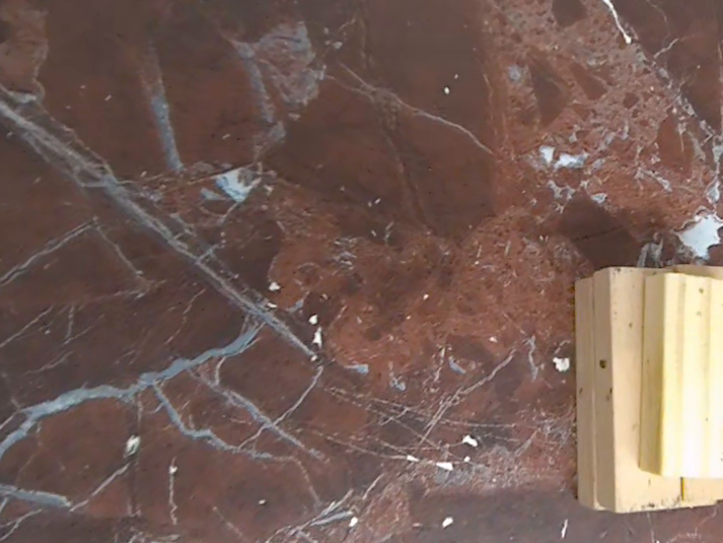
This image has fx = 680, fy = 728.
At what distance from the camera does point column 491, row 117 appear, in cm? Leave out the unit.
24.8
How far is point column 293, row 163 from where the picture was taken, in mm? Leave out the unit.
239
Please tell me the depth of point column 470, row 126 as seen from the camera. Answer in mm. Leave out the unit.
247
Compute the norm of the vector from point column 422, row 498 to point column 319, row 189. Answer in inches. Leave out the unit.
4.0
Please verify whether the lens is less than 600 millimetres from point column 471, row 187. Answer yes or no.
Yes.
